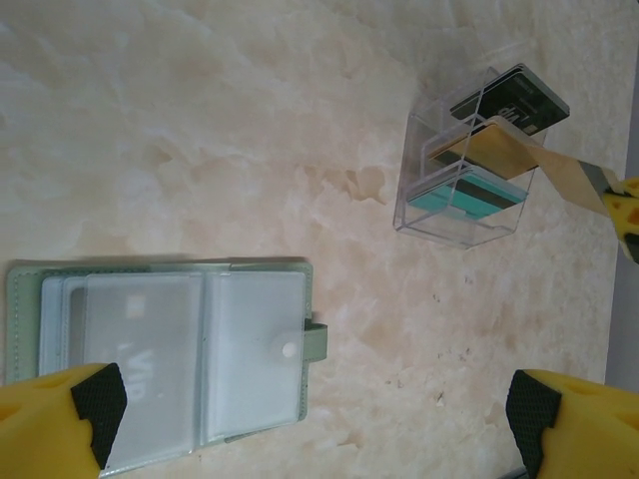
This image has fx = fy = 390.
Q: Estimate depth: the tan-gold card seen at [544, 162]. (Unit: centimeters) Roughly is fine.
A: 28 cm
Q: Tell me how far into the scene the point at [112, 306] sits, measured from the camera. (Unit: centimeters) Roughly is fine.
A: 18 cm
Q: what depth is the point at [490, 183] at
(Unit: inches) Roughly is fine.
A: 11 in
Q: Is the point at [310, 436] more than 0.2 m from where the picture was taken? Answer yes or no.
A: yes
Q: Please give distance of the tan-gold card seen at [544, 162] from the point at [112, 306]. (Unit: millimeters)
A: 292 mm
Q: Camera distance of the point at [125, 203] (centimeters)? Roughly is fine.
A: 19 cm
